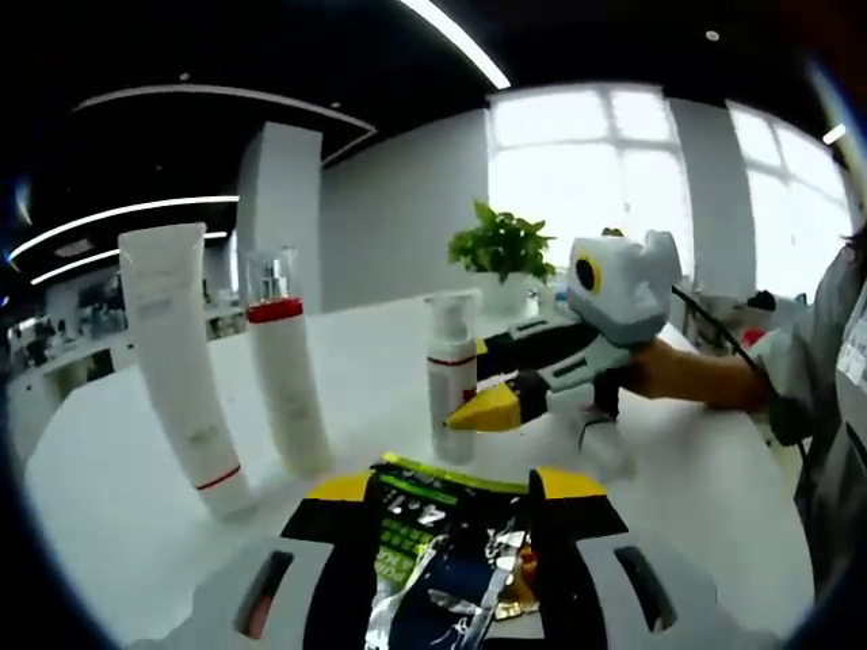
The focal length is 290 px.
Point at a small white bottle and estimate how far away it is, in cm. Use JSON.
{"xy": [450, 345], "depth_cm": 18.3}
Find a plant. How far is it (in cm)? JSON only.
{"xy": [507, 244], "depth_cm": 89.7}
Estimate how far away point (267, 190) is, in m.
2.077
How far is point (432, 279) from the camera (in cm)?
287.6
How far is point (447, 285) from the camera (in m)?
2.804
